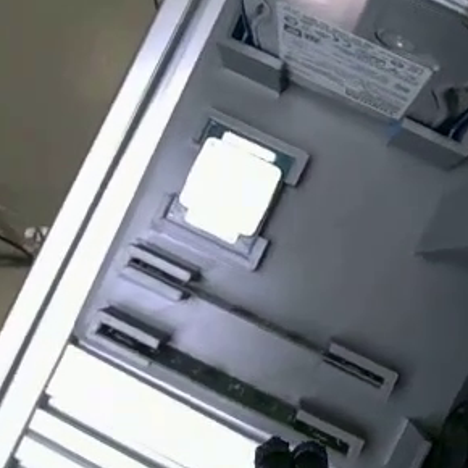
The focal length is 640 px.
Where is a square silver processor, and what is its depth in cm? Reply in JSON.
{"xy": [233, 179], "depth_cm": 31.2}
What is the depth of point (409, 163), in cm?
31.8
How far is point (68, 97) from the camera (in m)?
1.211
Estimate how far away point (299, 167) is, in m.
0.313
